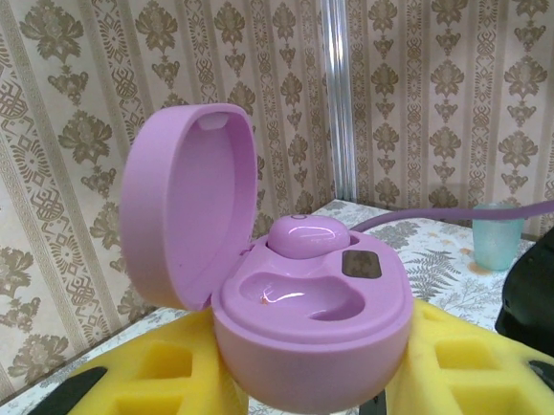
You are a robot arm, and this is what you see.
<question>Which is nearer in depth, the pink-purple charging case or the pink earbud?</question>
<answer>Pretty sure it's the pink-purple charging case.</answer>
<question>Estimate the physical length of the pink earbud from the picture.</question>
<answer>It comes to about 0.8 in.</answer>
